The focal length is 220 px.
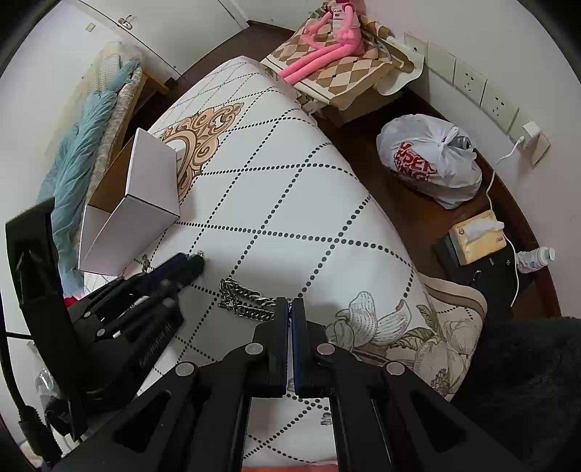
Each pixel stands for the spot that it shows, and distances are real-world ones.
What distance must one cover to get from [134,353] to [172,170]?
223mm

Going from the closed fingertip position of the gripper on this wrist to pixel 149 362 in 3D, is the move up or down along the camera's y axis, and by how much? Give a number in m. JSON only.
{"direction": "down", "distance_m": 0.025}

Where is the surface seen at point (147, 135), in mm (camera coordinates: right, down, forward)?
(-174, -137, 211)

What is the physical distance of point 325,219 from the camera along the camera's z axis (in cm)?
15.1

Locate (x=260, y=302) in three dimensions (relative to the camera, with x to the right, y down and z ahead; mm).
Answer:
(-20, 40, 157)

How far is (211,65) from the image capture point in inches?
51.35

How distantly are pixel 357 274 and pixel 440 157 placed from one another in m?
0.40

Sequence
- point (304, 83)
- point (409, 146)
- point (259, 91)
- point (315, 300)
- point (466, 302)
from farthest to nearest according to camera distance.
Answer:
point (304, 83) > point (409, 146) > point (259, 91) > point (466, 302) > point (315, 300)

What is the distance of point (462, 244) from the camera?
15.04 inches

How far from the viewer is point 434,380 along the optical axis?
0.321ft

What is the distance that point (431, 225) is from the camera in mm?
480

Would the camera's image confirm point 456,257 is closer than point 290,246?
No

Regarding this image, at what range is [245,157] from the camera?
0.652 feet

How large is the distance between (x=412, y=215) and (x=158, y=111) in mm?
2087

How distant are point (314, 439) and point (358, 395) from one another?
0.361 ft

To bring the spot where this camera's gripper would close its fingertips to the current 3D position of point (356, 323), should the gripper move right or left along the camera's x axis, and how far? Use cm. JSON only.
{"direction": "right", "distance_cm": 4.0}

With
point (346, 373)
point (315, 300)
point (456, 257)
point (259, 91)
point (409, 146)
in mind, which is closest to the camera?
point (346, 373)

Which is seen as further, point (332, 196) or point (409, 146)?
point (409, 146)

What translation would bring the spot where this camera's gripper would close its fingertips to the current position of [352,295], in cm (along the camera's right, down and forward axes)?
(3.7, -0.7, 0.3)

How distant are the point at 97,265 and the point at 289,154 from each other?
0.925ft

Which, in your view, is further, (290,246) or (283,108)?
(283,108)

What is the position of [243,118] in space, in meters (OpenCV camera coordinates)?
(-0.050, -0.143, 0.217)

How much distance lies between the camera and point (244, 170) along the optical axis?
0.19 m

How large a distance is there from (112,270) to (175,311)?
22.0 centimetres

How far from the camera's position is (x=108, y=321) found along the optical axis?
126 millimetres

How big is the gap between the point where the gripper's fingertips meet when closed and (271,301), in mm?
29

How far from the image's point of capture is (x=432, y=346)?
10.5cm
